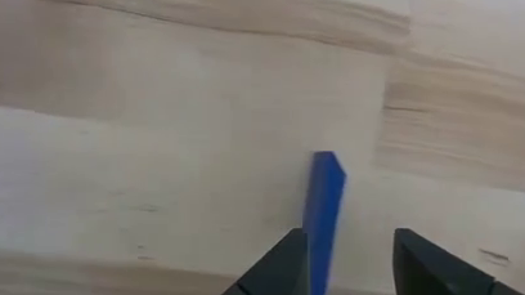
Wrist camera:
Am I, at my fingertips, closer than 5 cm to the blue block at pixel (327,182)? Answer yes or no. Yes.
